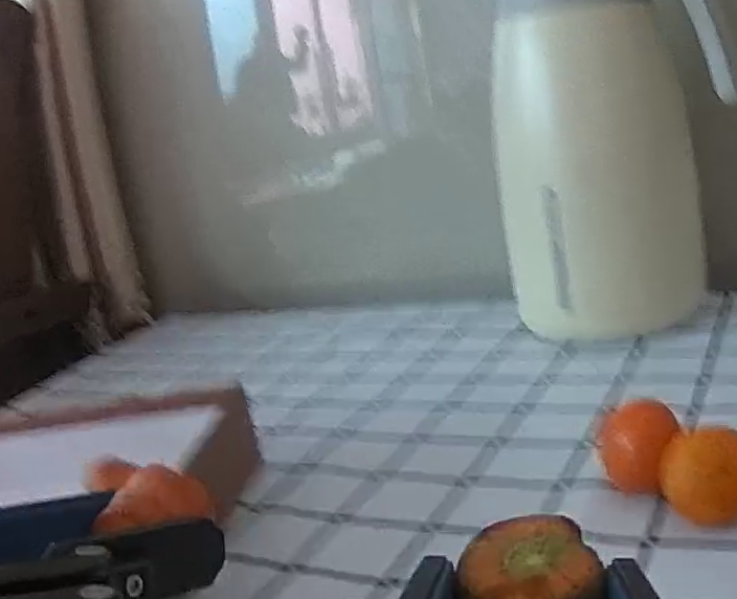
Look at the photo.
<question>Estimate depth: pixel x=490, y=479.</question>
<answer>35.6 centimeters</answer>
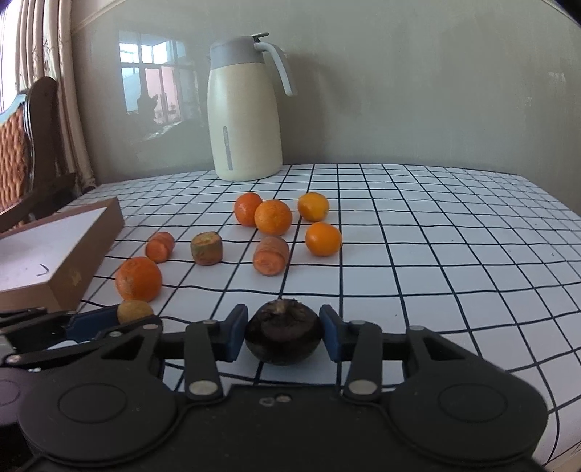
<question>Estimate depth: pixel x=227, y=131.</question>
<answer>43.4 centimeters</answer>
